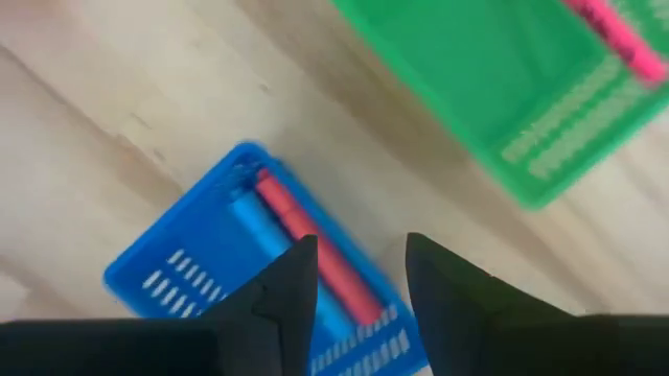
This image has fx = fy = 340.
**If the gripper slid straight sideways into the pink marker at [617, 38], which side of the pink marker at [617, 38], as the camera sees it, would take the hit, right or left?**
Left

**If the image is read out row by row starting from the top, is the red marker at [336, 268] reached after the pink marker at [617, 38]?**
Yes

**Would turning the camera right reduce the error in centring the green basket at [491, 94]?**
Yes

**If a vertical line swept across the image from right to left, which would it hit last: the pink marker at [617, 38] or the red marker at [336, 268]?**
The red marker

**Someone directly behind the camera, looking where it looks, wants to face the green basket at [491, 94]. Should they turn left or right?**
Right

